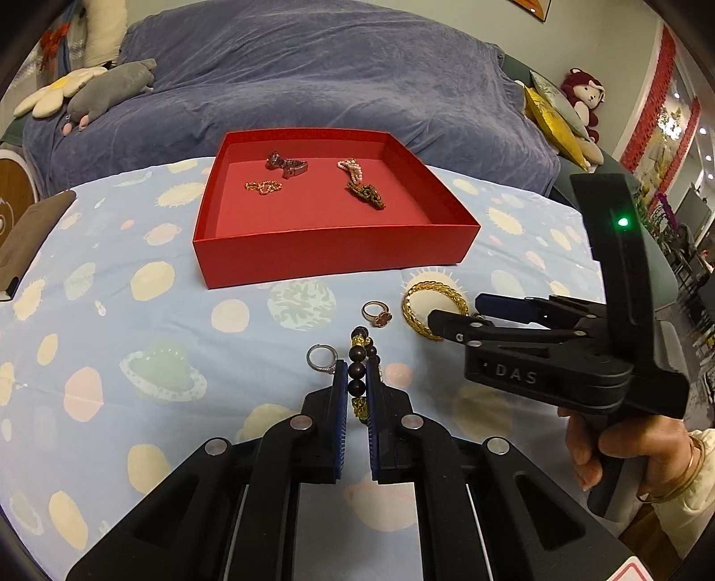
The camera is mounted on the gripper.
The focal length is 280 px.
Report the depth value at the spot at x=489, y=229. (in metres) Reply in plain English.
The spot at x=489, y=229 appears at a camera distance of 0.338 metres.

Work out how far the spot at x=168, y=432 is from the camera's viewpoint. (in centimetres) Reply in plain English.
Along the camera's viewing axis, the spot at x=168, y=432 is 12.6 centimetres out.

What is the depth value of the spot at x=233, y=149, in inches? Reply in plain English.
The distance between the lens and the spot at x=233, y=149 is 12.2 inches.

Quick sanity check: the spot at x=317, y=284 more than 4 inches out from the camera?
Yes.

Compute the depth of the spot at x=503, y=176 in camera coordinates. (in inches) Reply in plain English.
From the viewpoint of this photo, the spot at x=503, y=176 is 34.8 inches away.

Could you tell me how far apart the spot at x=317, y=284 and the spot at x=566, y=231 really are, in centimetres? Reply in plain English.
The vector from the spot at x=317, y=284 to the spot at x=566, y=231 has a length of 50.0 centimetres.

